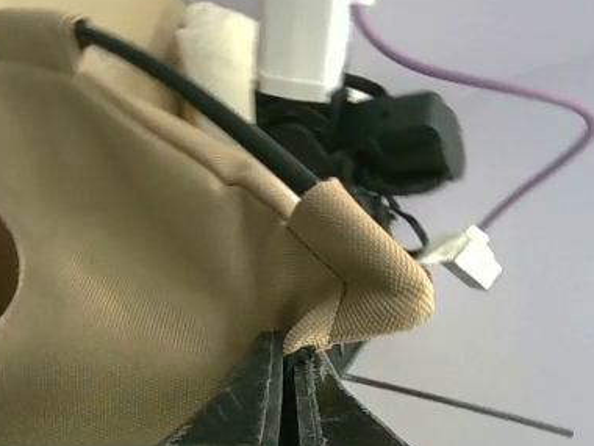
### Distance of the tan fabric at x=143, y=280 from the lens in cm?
It's about 16.3cm away.

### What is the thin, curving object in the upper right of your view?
It is a purple cable.

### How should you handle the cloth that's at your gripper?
Grip it firmly by the edge and move it slowly so it doesn't slip or snag on the things behind it.

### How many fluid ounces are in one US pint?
16 fluid ounces

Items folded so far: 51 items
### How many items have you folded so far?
I have folded 51 items so far.

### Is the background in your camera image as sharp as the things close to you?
No, the background is blurrier than the things close to the camera.

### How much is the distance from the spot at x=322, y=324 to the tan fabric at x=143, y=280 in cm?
About 5.6cm, straight-line.

